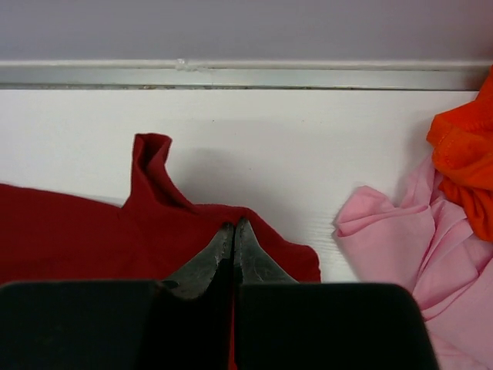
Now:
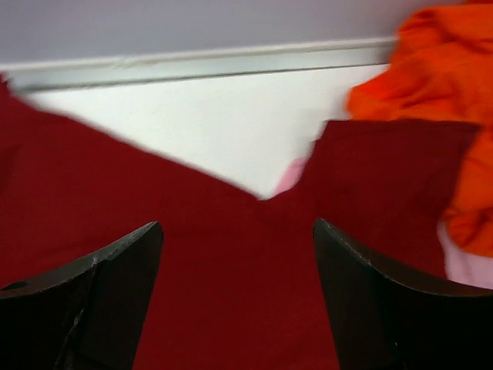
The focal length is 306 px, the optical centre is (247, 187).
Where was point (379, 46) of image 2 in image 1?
[467, 71]
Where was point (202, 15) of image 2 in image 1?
[281, 23]
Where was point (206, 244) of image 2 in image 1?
hidden
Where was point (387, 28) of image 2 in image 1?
[482, 51]
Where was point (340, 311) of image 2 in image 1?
on the gripper
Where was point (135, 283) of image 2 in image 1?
on the gripper
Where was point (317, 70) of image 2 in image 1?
[395, 92]
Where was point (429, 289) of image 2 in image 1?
on the gripper
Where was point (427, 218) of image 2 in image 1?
out of view
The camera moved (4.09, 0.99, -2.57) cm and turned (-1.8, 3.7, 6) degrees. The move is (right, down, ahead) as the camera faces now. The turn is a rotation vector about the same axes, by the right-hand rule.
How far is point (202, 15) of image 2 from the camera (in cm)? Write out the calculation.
Same point in image 1: (281, 23)
Lens distortion: small
With the camera's turn undone = (281, 23) rotated by (1.8, -3.7, -6) degrees = (244, 9)
Shift in x = 244 - 202 = 42 px
Pixels from centre = 244 - 247 = -3 px
Depth = (focal length * move right - pixels from centre * move ahead) / shift = (306 * 4.09 - (-3) * (-2.57)) / 42 = (1251.54 - 7.71) / 42 = 1243.83 / 42 = 29.6 cm
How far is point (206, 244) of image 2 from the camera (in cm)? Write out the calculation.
Same point in image 1: hidden, so can't triangulate
Estimated depth ~ 31.9 cm
